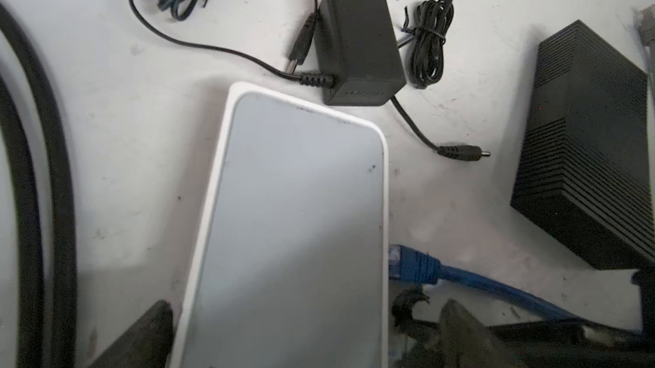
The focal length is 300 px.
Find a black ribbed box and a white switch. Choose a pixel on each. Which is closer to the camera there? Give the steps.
Black ribbed box: at (586, 141), depth ≈ 16.8 cm
White switch: at (287, 234), depth ≈ 10.5 cm
Comparison: 10.5 < 16.8
Closer to the camera: white switch
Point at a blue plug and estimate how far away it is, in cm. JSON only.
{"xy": [412, 263], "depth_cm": 12.2}
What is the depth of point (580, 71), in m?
0.188
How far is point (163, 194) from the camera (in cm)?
11.7
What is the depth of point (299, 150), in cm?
11.7
